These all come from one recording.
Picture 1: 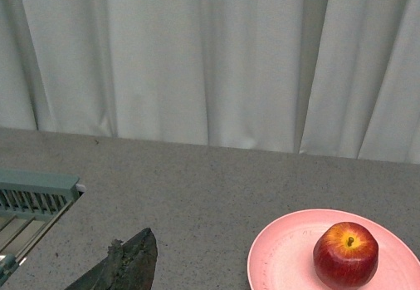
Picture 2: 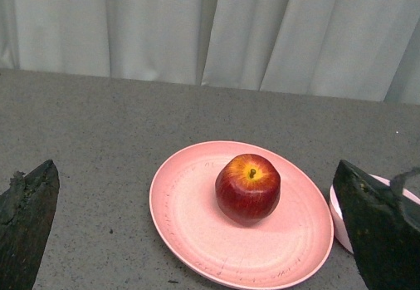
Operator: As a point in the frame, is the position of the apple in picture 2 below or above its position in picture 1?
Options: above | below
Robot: above
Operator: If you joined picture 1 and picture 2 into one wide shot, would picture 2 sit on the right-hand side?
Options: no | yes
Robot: yes
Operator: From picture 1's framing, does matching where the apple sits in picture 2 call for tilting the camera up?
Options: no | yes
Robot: no
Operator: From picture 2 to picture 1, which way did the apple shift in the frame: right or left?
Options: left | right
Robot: right
